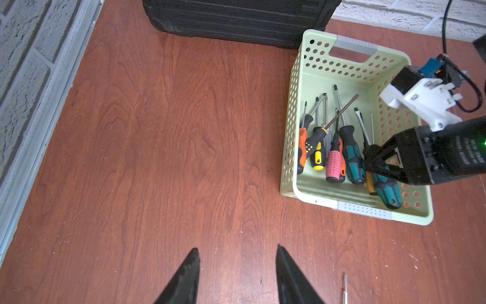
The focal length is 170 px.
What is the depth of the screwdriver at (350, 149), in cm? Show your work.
Real span ≈ 11.2 cm
Edge pixels: (345, 124), (358, 184)
Span in the image = sqrt((358 - 345)^2 + (184 - 124)^2) = 61 px
Depth = focal length * real span / span in the image = 170 * 11.2 / 61 = 31.2 cm
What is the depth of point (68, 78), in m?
0.36
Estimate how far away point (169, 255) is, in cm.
27.1
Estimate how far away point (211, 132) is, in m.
0.34
